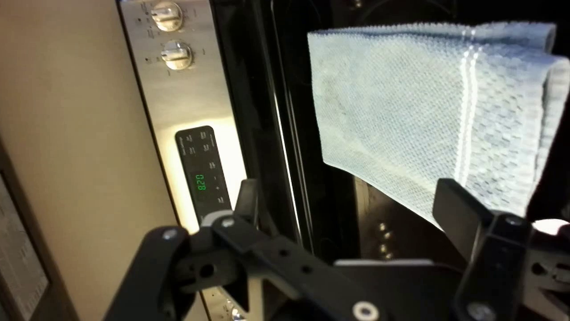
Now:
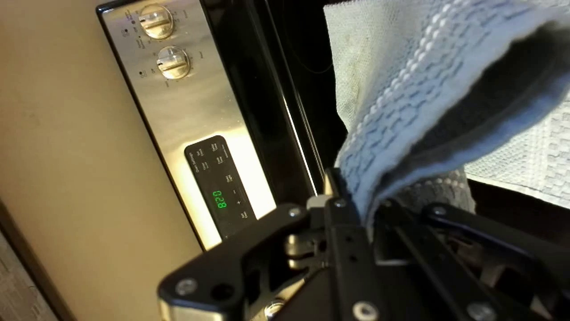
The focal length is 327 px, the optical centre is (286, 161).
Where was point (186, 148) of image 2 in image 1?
[177, 132]
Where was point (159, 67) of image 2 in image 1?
[163, 58]
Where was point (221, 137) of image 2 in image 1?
[211, 128]
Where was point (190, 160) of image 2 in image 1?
[179, 144]
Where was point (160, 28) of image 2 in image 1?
[170, 23]
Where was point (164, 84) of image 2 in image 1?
[166, 73]
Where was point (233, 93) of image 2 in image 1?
[227, 90]
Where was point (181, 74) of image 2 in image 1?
[182, 66]
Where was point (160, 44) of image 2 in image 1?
[168, 36]
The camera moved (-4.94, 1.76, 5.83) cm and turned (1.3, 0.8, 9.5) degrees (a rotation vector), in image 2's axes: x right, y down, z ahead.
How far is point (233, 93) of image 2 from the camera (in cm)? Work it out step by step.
Same point in image 1: (227, 90)
Lens distortion: small
Without the rotation = (227, 90) rotated by (-1.3, -0.8, -9.5) degrees = (212, 109)
Shift in x = 212 - 233 = -21 px
Pixels from centre = 212 - 286 = -74 px
Depth = (focal length * move right - pixels from centre * move ahead) / shift = (327 * (-4.94) - (-74) * 5.83) / (-21) = (-1615.38 - (-431.42)) / (-21) = -1183.96 / (-21) = 56.4 cm
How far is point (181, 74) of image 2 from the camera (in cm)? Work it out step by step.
Same point in image 1: (182, 66)
Lens distortion: small
Without the rotation = (182, 66) rotated by (-1.3, -0.8, -9.5) degrees = (164, 92)
Shift in y = 92 - 74 = 18 px
Pixels from centre = 92 - 161 = -69 px
Depth = (focal length * move down - pixels from centre * move ahead) / shift = (327 * 1.76 - (-69) * 5.83) / 18 = (575.52 - (-402.27)) / 18 = 977.79 / 18 = 54.3 cm
